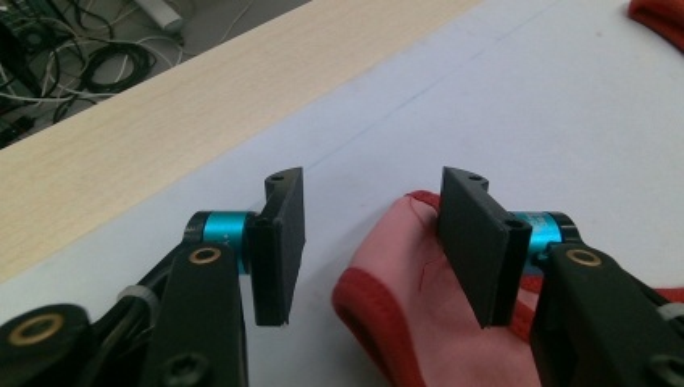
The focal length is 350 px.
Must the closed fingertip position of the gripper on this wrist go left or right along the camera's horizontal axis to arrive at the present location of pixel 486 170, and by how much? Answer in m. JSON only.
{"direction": "right", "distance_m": 0.046}

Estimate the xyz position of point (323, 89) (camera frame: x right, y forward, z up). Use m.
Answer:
(-0.008, 0.154, 0.046)

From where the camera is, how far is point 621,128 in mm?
145

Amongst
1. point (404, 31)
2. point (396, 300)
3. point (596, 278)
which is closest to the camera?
point (596, 278)

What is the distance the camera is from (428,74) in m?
0.158

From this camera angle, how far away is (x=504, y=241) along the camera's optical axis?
6.8 centimetres

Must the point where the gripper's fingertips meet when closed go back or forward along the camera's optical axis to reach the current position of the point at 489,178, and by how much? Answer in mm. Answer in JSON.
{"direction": "forward", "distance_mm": 19}

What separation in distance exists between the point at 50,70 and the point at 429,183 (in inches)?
53.51

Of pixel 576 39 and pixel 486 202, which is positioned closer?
pixel 486 202

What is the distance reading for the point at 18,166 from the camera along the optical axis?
0.156 m

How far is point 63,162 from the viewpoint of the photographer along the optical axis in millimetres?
157

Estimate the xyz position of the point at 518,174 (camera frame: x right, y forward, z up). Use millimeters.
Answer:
(68, 134, 7)

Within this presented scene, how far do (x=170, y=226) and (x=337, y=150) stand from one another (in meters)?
0.067

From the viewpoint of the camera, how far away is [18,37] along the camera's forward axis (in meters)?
1.062

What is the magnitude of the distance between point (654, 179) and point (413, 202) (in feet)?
0.345

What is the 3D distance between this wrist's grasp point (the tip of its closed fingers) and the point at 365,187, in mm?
19

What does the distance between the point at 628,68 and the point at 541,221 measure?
0.455 ft

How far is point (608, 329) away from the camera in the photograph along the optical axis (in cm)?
5.0

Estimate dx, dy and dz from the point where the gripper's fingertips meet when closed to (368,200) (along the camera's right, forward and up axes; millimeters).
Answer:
(0, 15, 5)

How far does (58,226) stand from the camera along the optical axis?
0.402ft

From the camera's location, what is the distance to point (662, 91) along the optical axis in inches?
6.11

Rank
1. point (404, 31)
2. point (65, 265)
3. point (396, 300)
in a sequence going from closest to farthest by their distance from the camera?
point (396, 300) < point (65, 265) < point (404, 31)

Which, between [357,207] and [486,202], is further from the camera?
[357,207]

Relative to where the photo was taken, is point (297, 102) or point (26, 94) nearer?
point (297, 102)

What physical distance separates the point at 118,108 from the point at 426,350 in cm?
17.6

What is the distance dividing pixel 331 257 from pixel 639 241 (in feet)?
0.354

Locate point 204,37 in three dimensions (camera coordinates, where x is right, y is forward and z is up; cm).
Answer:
(-45.6, 115.0, 51.4)
